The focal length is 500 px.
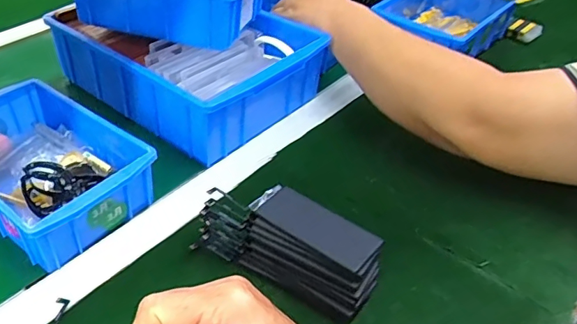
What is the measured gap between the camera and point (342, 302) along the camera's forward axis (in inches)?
14.87

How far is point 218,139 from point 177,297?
28.6 cm

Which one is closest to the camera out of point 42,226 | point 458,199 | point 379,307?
point 42,226

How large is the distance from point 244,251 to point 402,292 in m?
0.134

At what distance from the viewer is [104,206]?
417 millimetres

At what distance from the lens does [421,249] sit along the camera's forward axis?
1.486ft

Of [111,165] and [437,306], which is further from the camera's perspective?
[111,165]

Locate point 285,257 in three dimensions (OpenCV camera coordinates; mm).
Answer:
(-3, 76, 393)

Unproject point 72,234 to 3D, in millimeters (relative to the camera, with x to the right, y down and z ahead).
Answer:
(-180, 61, 397)

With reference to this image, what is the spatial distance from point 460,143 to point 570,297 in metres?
0.165

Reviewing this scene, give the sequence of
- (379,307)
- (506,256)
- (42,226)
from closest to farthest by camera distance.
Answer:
1. (42,226)
2. (379,307)
3. (506,256)

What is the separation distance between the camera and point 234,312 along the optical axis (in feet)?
0.757

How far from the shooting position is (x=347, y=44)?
0.584 metres

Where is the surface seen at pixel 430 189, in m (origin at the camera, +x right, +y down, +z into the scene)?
(0.141, 0.029, 0.518)

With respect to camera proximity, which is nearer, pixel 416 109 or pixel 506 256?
pixel 506 256

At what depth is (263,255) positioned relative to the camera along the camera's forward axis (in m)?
0.401

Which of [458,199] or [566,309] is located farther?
[458,199]

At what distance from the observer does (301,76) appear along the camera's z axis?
1.907 ft

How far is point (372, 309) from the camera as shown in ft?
1.313

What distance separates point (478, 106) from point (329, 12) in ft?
0.679

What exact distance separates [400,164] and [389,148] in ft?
0.072

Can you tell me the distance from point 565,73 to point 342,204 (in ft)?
0.729

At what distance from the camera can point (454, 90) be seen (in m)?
0.508
